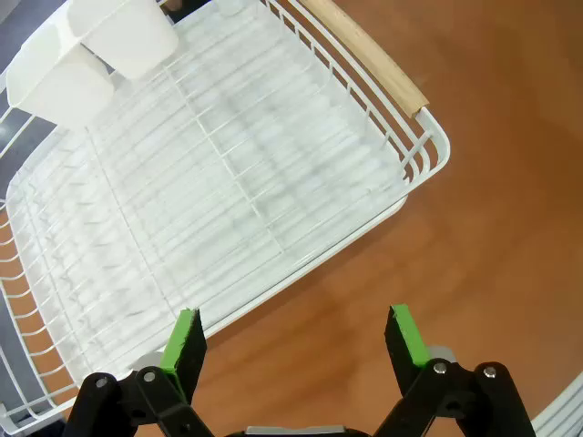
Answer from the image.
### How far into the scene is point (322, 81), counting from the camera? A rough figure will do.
0.31 meters

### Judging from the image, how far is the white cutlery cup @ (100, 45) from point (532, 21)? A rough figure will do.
0.49 meters

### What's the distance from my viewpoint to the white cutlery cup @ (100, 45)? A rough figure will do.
0.21 meters

